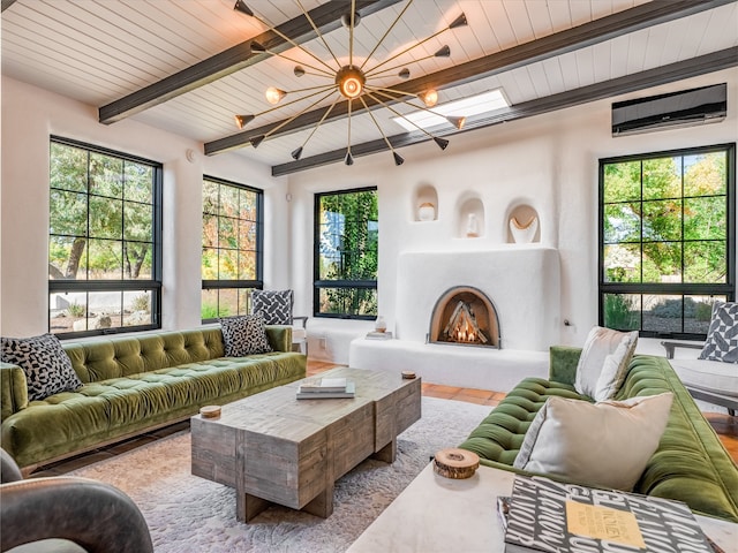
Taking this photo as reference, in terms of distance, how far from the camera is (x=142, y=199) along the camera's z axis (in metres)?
4.52

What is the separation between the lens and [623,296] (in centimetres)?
434

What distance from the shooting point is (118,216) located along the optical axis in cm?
427

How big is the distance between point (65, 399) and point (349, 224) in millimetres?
4100

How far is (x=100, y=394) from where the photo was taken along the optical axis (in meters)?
2.68

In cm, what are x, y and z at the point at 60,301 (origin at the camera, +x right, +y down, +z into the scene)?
(-284, 23, 380)

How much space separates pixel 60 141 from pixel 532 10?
13.3ft

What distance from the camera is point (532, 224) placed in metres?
4.60

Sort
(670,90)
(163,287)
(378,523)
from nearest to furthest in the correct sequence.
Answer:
(378,523), (670,90), (163,287)

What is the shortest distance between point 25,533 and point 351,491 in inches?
70.2

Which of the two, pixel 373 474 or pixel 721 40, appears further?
pixel 721 40

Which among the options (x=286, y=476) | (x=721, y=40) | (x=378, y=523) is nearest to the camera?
(x=378, y=523)

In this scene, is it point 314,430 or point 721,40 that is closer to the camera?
point 314,430

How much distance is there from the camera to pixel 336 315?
19.9ft

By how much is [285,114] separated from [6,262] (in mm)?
2691

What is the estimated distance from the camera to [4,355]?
250 centimetres

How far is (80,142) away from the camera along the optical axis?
3902 millimetres

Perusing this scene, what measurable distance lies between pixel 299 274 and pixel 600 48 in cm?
452

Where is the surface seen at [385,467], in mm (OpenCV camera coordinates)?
(102, 1168, 2529)

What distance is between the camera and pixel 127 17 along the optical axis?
2621 mm

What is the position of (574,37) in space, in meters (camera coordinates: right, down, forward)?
(1.38, -1.61, 2.78)

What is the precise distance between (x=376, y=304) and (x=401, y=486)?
11.7 feet

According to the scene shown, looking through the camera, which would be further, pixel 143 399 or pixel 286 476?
pixel 143 399
